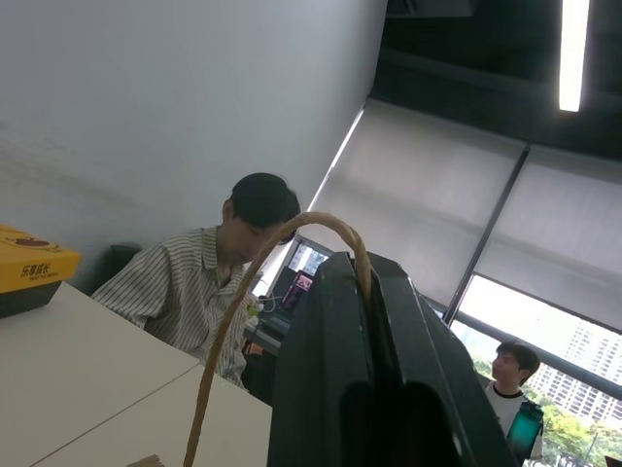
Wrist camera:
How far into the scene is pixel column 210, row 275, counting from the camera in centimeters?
100.9
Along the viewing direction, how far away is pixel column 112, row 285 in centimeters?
87.2
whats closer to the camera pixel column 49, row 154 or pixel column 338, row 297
pixel column 338, row 297
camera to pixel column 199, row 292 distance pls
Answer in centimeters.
98.2
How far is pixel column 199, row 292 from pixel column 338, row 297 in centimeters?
96.3
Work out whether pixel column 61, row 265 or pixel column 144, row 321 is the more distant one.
pixel column 144, row 321
